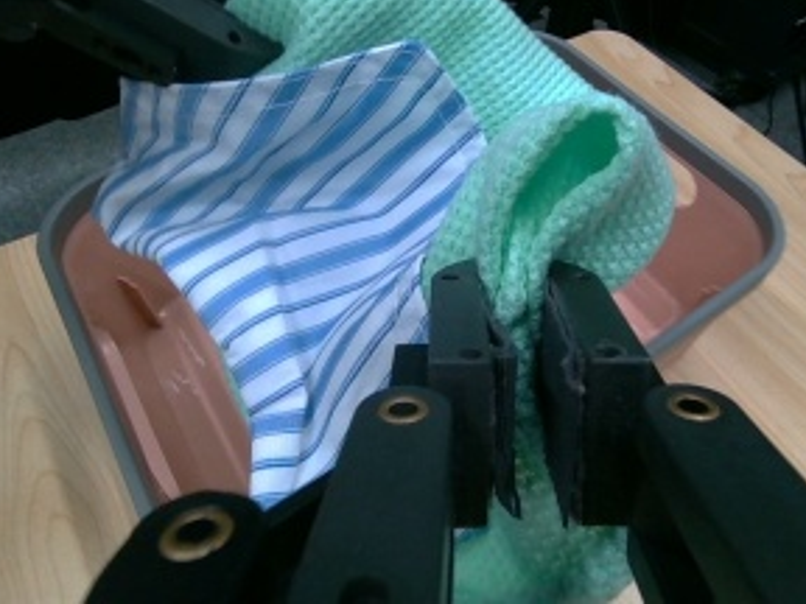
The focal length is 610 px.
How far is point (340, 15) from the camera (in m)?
0.12
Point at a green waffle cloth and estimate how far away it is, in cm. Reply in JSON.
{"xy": [563, 197], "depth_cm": 9.6}
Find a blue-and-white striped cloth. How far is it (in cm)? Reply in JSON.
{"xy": [284, 180], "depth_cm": 12.5}
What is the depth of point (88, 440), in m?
0.28
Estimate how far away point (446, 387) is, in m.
0.07
